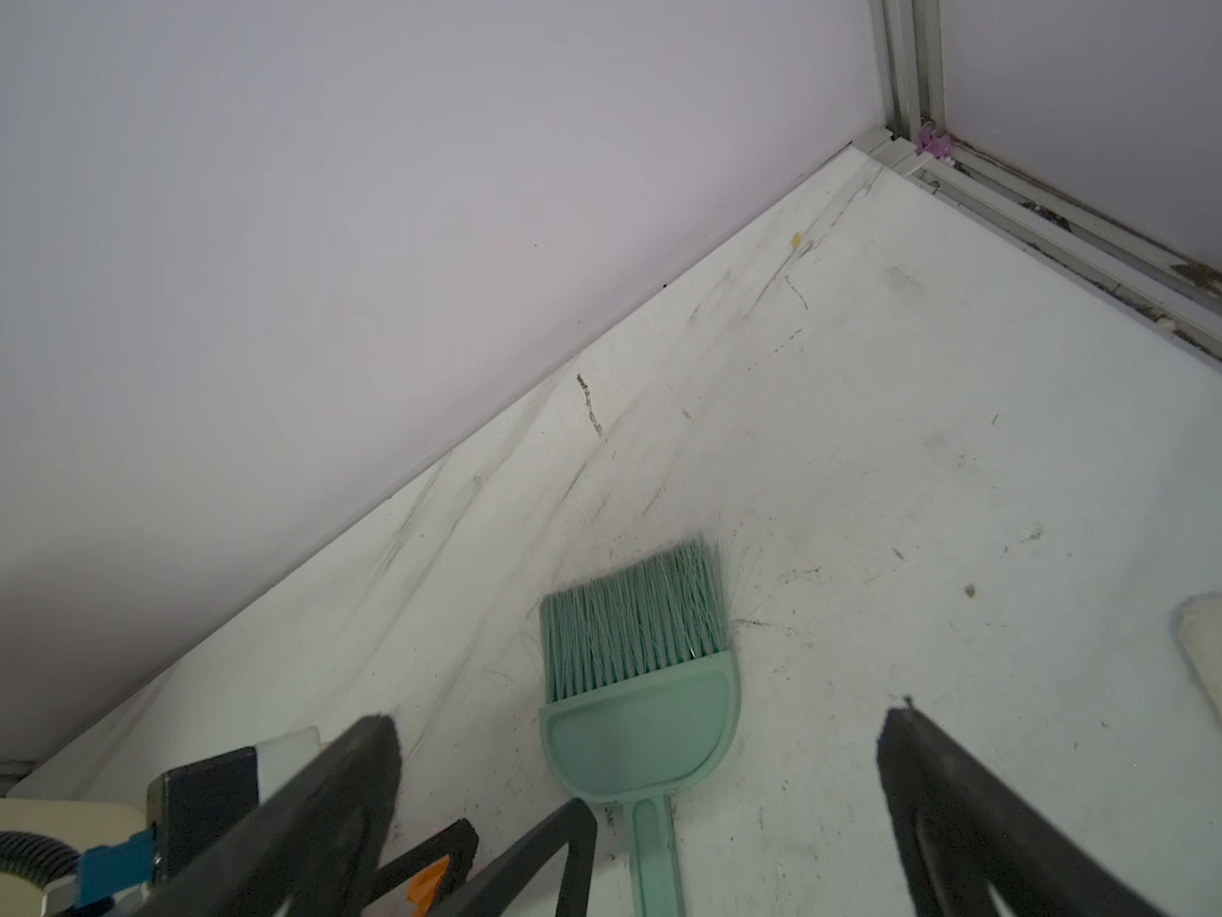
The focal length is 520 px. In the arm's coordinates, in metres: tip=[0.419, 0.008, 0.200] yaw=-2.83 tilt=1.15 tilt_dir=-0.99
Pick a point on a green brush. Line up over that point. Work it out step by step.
Green brush: at (638, 717)
Going straight down, the gripper lands at: (842, 790)
Error right in the image ≈ -0.097 m
Error up in the image ≈ 0.033 m
Image right, in the arm's axes = (cos(yaw), sin(yaw)) = (cos(-2.83), sin(-2.83)) = (-0.952, -0.307)
Image up, in the arm's axes = (-sin(yaw), cos(yaw)) = (0.307, -0.952)
Move = error right * image right + error up * image up = -0.097 * (-0.952, -0.307) + 0.033 * (0.307, -0.952) = (0.102, -0.002) m
Target = tip + move = (0.419, 0.008) + (0.102, -0.002) = (0.521, 0.006) m
Distance to move = sqrt(0.102^2 + (-0.002)^2) = 0.102 m
Lined up before the move (within 0.02 m)? 0.102 >= 0.02, so no
